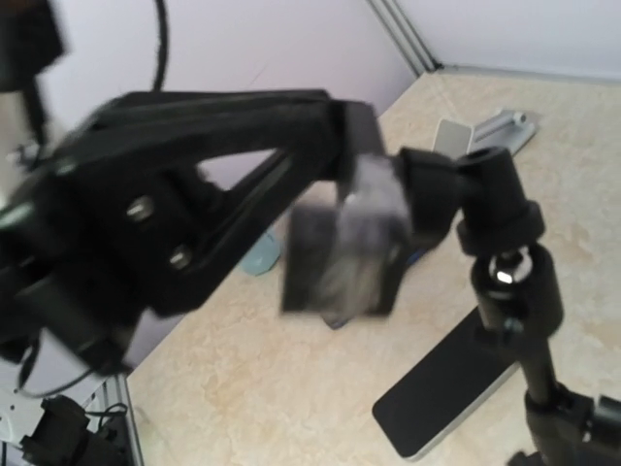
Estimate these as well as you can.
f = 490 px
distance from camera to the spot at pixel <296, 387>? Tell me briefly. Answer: It's 0.503 meters away.
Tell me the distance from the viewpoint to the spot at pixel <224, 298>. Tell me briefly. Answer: It's about 0.719 meters away.
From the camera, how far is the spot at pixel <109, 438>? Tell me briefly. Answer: It's 0.644 meters away.
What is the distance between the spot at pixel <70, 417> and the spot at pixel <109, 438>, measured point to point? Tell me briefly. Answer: Close to 0.141 meters.
